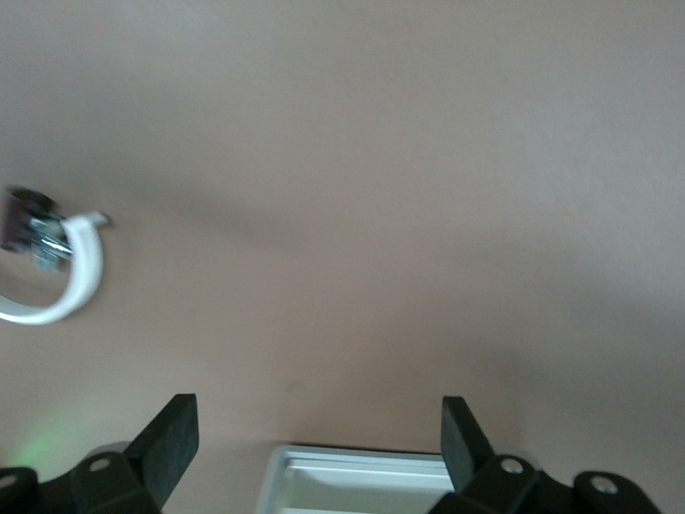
The forward offset of the white curved strip from the gripper's fingertips along the tool axis is 24.4 centimetres.
The end effector points straight at the white curved strip after shifting 25.0 centimetres to the left and 7.4 centimetres up.
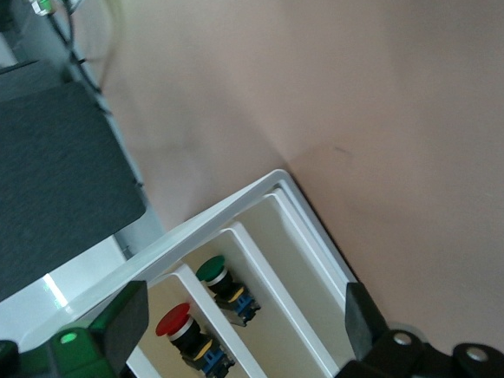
The forward offset of the green button at (212, 267) from the gripper's fingertips along the tool axis is 20.2 centimetres.
The end effector points straight at the red button at (175, 319) after shifting 7.7 centimetres to the left and 8.7 centimetres down.
